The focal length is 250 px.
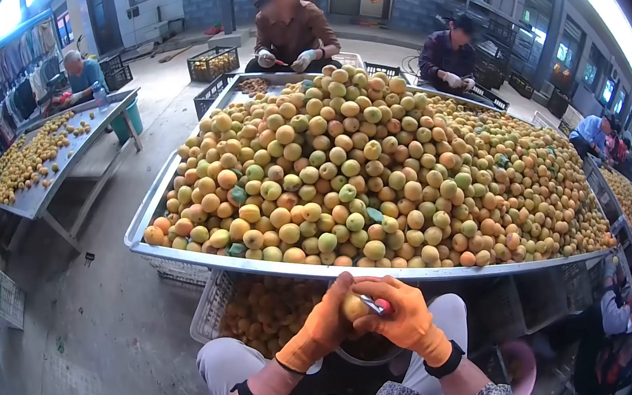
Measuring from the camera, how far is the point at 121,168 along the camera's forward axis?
118.0 cm

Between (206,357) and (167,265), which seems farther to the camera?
(167,265)

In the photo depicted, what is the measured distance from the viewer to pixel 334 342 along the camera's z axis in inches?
11.72

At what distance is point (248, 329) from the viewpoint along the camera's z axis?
2.200 ft

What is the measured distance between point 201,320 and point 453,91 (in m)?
1.762

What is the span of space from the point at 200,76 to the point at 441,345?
247.7cm

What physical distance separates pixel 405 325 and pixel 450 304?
26.3 cm

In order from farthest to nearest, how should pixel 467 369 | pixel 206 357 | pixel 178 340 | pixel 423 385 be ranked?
pixel 178 340 > pixel 423 385 > pixel 206 357 > pixel 467 369

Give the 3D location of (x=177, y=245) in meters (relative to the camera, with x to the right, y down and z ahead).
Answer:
(-0.330, 0.112, 0.512)

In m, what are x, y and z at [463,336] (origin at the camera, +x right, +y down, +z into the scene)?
(0.325, 0.294, 0.399)

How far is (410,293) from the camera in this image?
28.8 cm

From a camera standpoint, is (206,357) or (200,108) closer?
(206,357)

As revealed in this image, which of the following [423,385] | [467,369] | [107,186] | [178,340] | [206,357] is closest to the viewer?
[467,369]

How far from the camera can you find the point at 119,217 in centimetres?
114.0

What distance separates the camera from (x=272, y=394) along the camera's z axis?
0.250m

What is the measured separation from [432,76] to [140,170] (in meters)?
1.896

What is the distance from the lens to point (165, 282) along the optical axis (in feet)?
2.841

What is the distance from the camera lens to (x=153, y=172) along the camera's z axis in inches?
48.97

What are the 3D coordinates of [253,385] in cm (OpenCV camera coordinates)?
(-8.4, 26.1, 26.0)

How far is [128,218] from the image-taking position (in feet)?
3.843

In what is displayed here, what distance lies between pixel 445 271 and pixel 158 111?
220.3cm

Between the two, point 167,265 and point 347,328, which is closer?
point 347,328

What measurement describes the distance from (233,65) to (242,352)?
2489 mm
